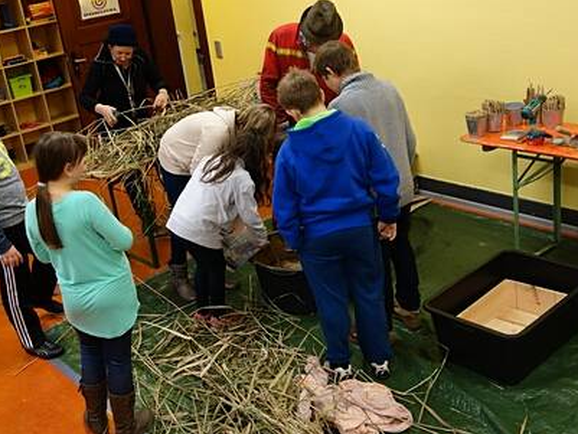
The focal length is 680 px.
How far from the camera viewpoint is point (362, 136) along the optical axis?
253cm

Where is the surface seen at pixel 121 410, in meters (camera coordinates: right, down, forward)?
(-0.69, 0.79, 2.80)

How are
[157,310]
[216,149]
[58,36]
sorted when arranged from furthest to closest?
1. [58,36]
2. [157,310]
3. [216,149]

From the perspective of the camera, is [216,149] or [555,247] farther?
[555,247]

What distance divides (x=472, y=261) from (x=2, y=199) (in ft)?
8.47

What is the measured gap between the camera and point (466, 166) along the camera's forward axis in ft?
15.4

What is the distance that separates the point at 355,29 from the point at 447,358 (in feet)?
8.99

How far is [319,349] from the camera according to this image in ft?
10.9

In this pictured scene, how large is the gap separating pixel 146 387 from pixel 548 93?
278cm

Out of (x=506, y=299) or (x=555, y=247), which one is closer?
(x=506, y=299)

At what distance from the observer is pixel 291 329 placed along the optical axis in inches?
138

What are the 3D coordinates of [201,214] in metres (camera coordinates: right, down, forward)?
(-0.41, -0.01, 3.15)

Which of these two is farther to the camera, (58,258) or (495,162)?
(495,162)

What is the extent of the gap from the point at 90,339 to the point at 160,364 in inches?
26.8

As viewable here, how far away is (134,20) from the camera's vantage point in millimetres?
6816

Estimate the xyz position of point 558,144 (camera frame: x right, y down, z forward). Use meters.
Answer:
(1.40, -0.38, 3.64)

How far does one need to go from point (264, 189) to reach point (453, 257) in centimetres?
142

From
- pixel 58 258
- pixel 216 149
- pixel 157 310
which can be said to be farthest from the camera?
pixel 157 310

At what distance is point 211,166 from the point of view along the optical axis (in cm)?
310

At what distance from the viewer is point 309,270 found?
2.78m

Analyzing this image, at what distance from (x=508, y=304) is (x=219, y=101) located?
225 centimetres

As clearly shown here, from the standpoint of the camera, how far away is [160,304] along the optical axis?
12.9 feet

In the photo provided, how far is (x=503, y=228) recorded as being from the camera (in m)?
4.35
